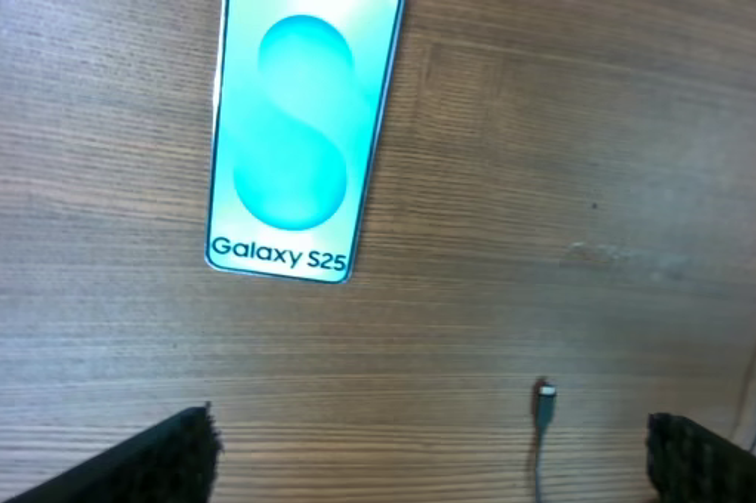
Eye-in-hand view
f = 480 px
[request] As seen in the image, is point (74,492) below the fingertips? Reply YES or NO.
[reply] YES
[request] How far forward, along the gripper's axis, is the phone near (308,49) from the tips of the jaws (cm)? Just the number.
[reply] 15.4
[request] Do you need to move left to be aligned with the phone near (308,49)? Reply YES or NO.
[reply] YES
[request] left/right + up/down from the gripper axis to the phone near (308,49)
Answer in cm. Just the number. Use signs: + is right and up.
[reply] [-5.7, 6.6]
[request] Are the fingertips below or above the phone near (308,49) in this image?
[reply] below
